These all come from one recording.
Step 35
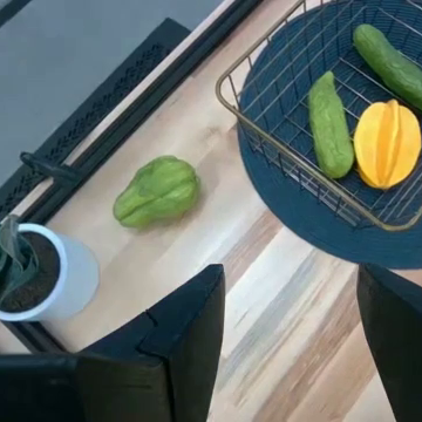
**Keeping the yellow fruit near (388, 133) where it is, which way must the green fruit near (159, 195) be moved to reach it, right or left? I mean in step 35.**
Right

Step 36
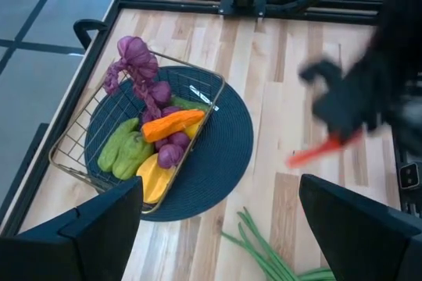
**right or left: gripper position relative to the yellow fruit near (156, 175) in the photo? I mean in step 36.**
Right

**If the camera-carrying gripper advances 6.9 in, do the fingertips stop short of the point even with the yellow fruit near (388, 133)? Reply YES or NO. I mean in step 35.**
YES

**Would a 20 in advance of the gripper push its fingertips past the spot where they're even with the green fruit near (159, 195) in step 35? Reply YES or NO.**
YES

